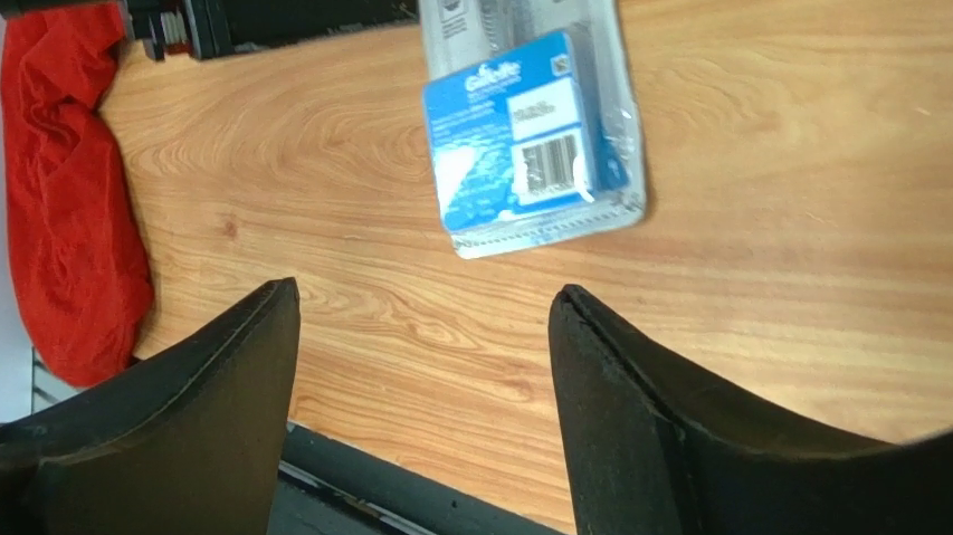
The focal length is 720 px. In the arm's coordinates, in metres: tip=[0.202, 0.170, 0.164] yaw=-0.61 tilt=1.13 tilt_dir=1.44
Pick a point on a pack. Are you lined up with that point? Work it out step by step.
Pack: pixel (526, 68)
Where the gripper would land if it went straight down: (723, 277)
Gap right in the picture: about -0.068 m
Gap up in the picture: about 0.084 m
Picture right, in the arm's axes = (cos(yaw), sin(yaw)) = (cos(-0.61), sin(-0.61)) = (0.820, -0.573)
Picture up, in the arm's axes = (-sin(yaw), cos(yaw)) = (0.573, 0.820)
Move = gap right * picture right + gap up * picture up = -0.068 * (0.820, -0.573) + 0.084 * (0.573, 0.820) = (-0.008, 0.108) m
New position = tip + move = (0.202, 0.170) + (-0.008, 0.108) = (0.194, 0.278) m
Distance to move = sqrt((-0.008)^2 + 0.108^2) = 0.108 m
Lined up (within 0.02 m)? 0.108 >= 0.02, so no
